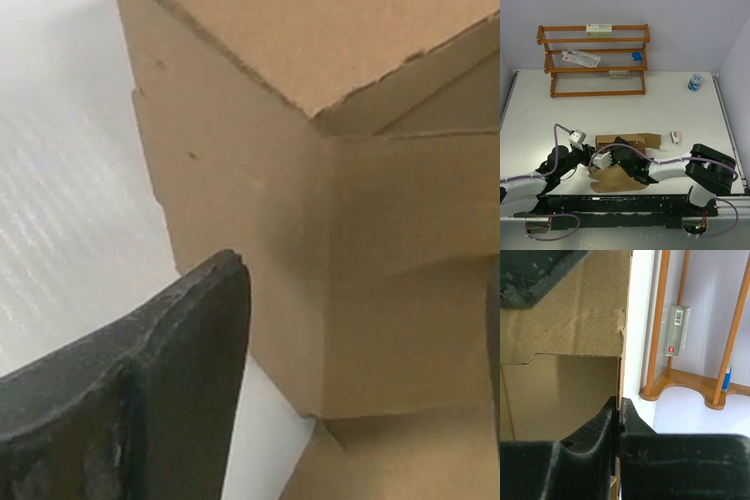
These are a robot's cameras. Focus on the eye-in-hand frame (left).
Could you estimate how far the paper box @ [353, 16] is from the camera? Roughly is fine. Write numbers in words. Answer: One hundred thirty-three millimetres
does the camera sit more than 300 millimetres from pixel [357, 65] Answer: No
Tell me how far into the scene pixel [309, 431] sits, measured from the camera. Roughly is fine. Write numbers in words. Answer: Two hundred five millimetres
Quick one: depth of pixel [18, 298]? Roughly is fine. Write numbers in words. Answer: Two hundred one millimetres
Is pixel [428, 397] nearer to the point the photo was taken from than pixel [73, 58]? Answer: Yes
